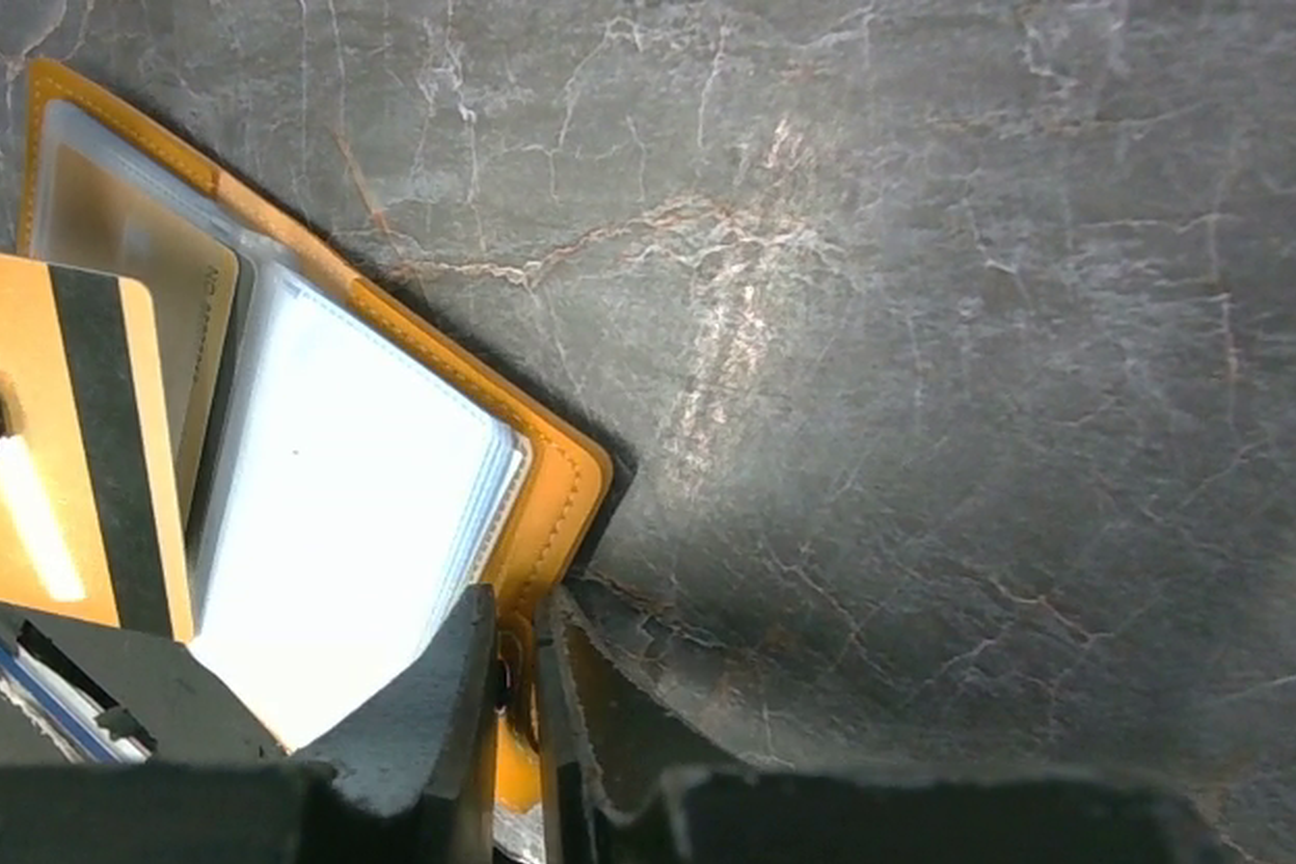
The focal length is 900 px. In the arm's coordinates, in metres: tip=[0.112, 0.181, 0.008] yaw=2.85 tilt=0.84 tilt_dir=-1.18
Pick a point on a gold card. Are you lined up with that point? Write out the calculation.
Gold card: pixel (113, 233)
Where the gripper would land if lowered vertically: (538, 590)
Error right in the picture ≈ -0.096 m
Error up in the picture ≈ 0.060 m
Picture right, in the arm's axes = (cos(yaw), sin(yaw)) = (cos(2.85), sin(2.85)) = (-0.958, 0.287)
Picture up, in the arm's axes = (-sin(yaw), cos(yaw)) = (-0.287, -0.958)
Move = error right * picture right + error up * picture up = -0.096 * (-0.958, 0.287) + 0.060 * (-0.287, -0.958) = (0.075, -0.085) m
Target = tip + move = (0.112, 0.181) + (0.075, -0.085) = (0.187, 0.096) m
Length of the move = sqrt(0.075^2 + (-0.085)^2) = 0.113 m
Lined up (within 0.02 m)? 0.113 >= 0.02, so no
